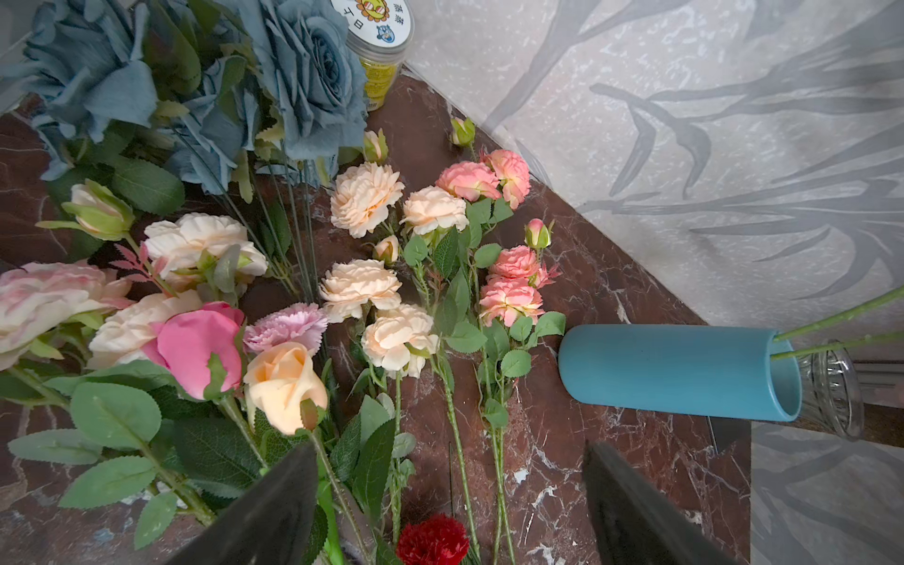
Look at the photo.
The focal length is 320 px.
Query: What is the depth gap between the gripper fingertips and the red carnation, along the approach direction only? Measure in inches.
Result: 3.4 inches
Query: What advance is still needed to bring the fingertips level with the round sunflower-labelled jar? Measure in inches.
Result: 11.9 inches
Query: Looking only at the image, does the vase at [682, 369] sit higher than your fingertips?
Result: yes
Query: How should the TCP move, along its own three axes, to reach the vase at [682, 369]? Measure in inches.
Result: right 8.8 inches; down 4.7 inches; forward 6.8 inches
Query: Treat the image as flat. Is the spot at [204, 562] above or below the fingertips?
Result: below
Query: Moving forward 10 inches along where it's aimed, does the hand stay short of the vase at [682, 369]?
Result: no
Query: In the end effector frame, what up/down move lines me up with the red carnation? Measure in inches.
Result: down 8.8 inches
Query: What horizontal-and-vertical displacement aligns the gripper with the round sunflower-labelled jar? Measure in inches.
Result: left 2.5 inches; up 6.2 inches
